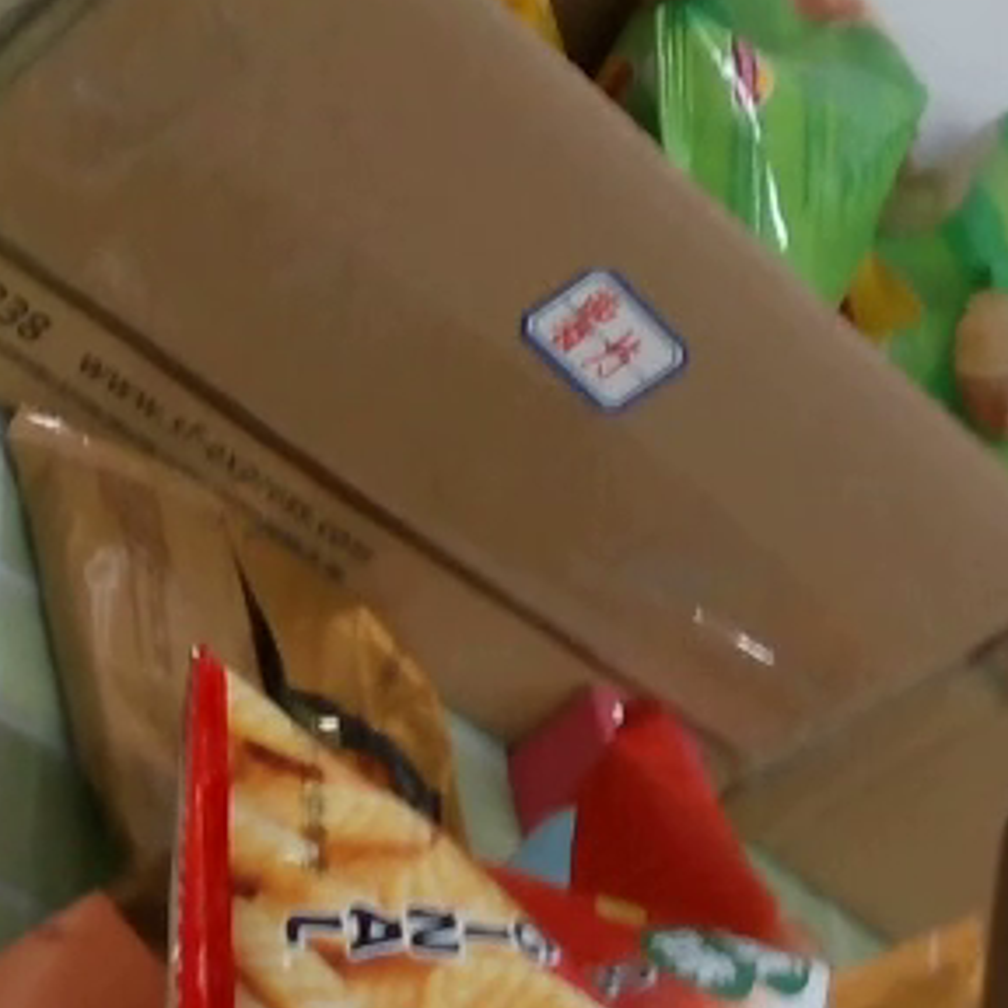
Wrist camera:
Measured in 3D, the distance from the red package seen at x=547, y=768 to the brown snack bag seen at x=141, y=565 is 5.7 inches.
